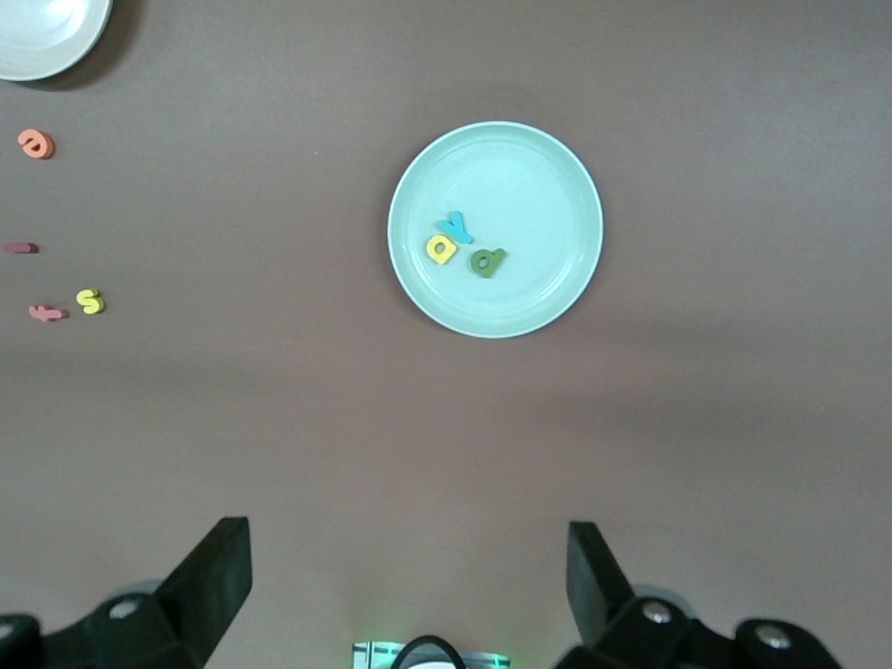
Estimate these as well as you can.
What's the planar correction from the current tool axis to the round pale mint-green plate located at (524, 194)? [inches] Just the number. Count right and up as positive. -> [3.3, 6.0]
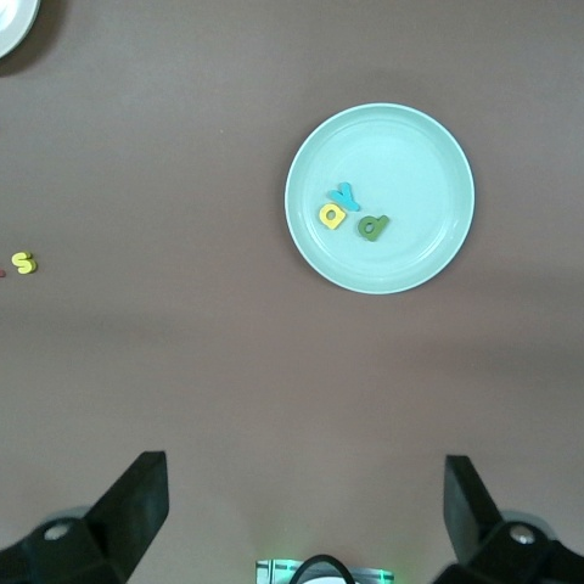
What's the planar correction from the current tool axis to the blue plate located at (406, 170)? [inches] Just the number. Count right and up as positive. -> [3.3, 5.9]
